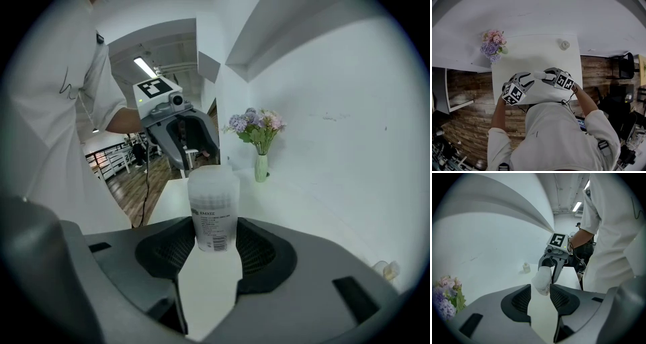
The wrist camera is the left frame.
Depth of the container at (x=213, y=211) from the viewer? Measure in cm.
8.1 centimetres, roughly.
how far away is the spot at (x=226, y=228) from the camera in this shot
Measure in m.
I'd estimate 0.087 metres.
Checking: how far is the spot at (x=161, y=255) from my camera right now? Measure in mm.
49 millimetres from the camera.
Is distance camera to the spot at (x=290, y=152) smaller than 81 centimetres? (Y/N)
Y
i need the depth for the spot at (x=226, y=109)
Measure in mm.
Roughly 692 millimetres from the viewpoint.
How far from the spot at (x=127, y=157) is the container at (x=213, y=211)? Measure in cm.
They're about 531.4 centimetres apart.
